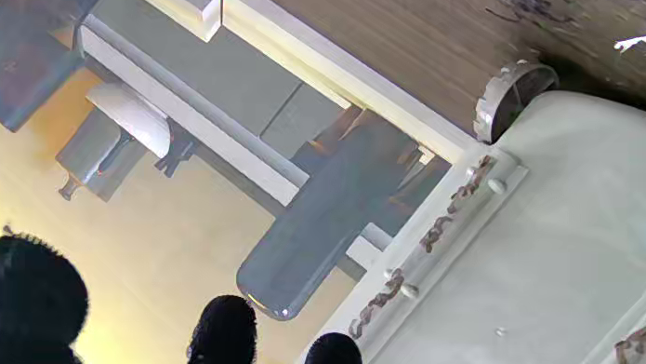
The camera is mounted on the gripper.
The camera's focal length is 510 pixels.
Query: From where this photo was taken, how far away is pixel 326,214?
A) 324mm
B) 933mm
C) 550mm
Result: C
Query: I want to know how far pixel 203,254 is from the camera.
A) 299mm
B) 81mm
C) 155mm
D) 577mm
Result: D
Query: Length of the straight line joining pixel 203,254 and pixel 102,222?
A) 527mm
B) 271mm
C) 139mm
Result: C
Query: Distance, pixel 326,214 to pixel 44,50?
A) 798mm
B) 465mm
Result: B
Query: Which has the lower depth value, pixel 91,356 or pixel 44,50?
A) pixel 91,356
B) pixel 44,50
Result: A
Query: So how far is pixel 57,143 from pixel 336,110?
A) 89mm
B) 181mm
C) 367mm
D) 743mm
Result: C
